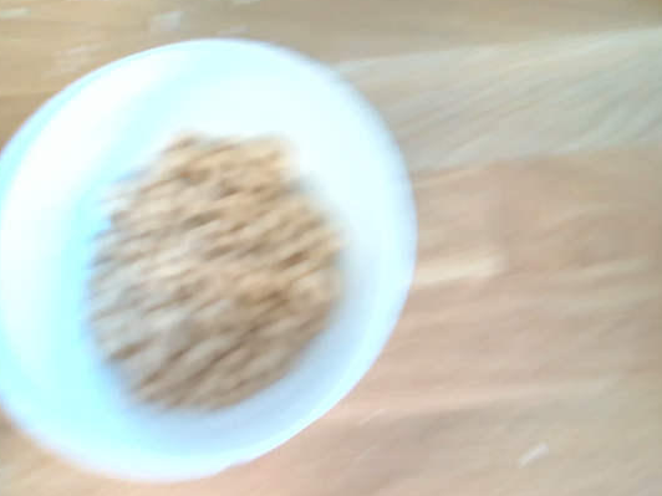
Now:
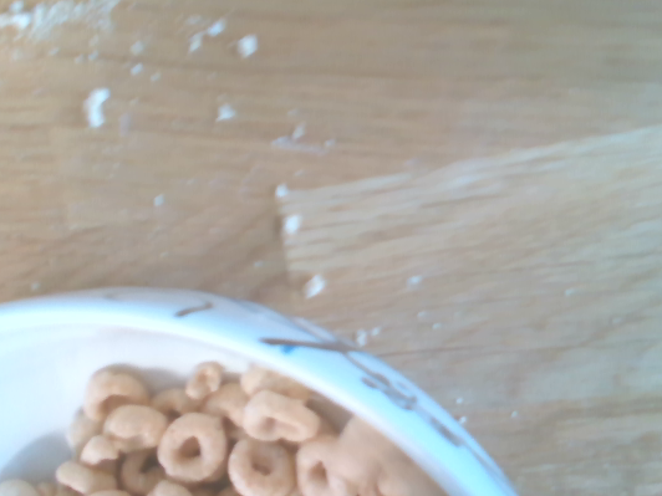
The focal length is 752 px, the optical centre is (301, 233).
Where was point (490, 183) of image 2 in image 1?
[356, 72]
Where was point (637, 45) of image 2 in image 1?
[419, 17]
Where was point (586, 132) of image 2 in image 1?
[398, 53]
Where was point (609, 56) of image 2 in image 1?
[408, 21]
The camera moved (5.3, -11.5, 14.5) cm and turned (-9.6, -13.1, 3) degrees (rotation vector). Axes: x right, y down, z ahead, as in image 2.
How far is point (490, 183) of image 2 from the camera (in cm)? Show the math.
In image 1: (356, 72)
Lens distortion: small
Corrected for the turn = (356, 72) rotated by (9.6, 13.1, -3) degrees = (530, -85)
Disparity in y = -85 - 183 = -268 px
Pixels from centre = -85 - 233 = -318 px
Depth = (focal length * move down - pixels from centre * move ahead) / disparity = (752 * (-11.5) - (-318) * 14.5) / (-268) = (-8648 - (-4611)) / (-268) = -4037 / (-268) = 15.1 cm
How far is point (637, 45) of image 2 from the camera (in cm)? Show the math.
In image 1: (419, 17)
Lens distortion: small
Corrected for the turn = (419, 17) rotated by (9.6, 13.1, -3) degrees = (604, -160)
Disparity in y = -160 - 45 = -205 px
Pixels from centre = -160 - 233 = -393 px
Depth = (focal length * move down - pixels from centre * move ahead) / disparity = (752 * (-11.5) - (-393) * 14.5) / (-205) = (-8648 - (-5698.5)) / (-205) = -2949.5 / (-205) = 14.4 cm
